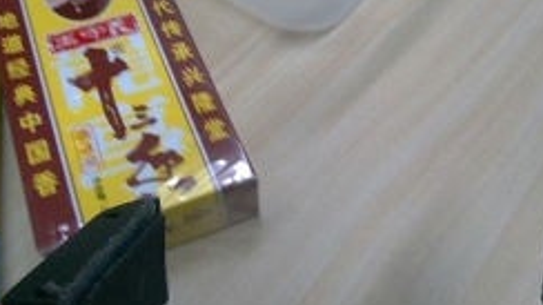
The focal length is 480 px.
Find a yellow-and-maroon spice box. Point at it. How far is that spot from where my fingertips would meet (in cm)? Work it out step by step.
Where the fingertips would meet: pixel (355, 226), depth ≈ 11.4 cm
Yellow-and-maroon spice box: pixel (125, 136), depth ≈ 13.7 cm
Forward = object depth - fingertip depth = 13.7 - 11.4 = 2.3 cm
Right of the fingertips ≈ -6.3 cm
Down from the fingertips ≈ -2.4 cm
Distance = sqrt(forward^2 + right^2 + down^2) = sqrt(2.3^2 + (-6.3)^2 + (-2.4)^2) = 7.1 cm
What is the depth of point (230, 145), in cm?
13.9
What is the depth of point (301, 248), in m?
0.153
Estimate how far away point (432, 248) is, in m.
0.156
